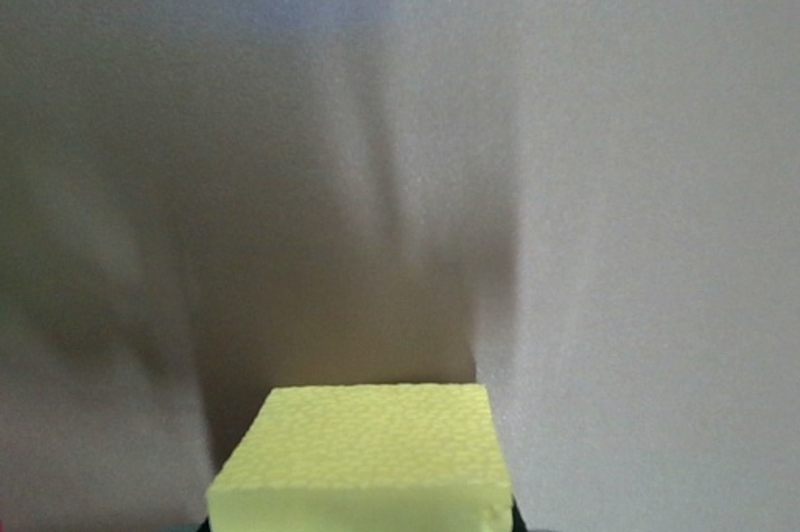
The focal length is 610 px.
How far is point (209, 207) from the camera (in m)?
0.149
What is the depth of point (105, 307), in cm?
15.4
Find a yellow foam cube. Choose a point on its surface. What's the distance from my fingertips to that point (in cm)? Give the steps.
Where the fingertips would meet: at (374, 516), depth ≈ 16.4 cm
Yellow foam cube: at (361, 500), depth ≈ 11.5 cm
Forward = object depth − fingertip depth = 11.5 − 16.4 = -4.9 cm
Right of the fingertips ≈ 0.1 cm
Down from the fingertips ≈ -2.2 cm
Straight-line distance = √(forward² + right² + down²) = √((-4.9)² + 0.1² + (-2.2)²) = 5.4 cm
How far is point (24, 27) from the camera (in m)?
0.132
